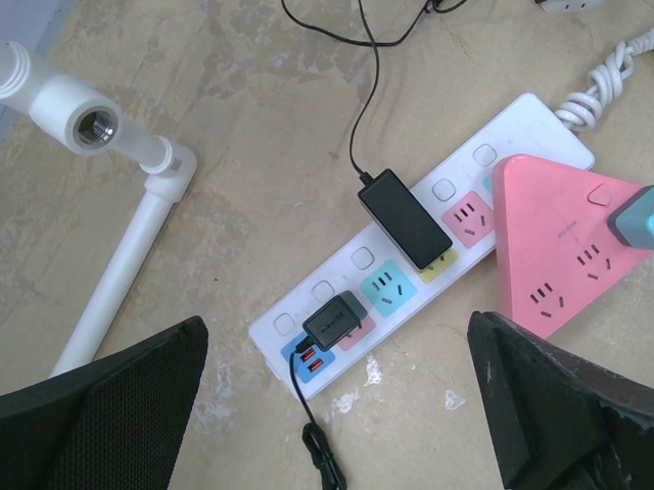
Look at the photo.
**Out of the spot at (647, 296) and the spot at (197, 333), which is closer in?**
the spot at (197, 333)

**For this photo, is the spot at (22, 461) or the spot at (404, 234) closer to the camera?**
the spot at (22, 461)

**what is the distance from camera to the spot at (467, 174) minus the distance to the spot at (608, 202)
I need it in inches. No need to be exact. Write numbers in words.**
two inches

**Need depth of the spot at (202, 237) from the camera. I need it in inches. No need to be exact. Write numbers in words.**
seventeen inches

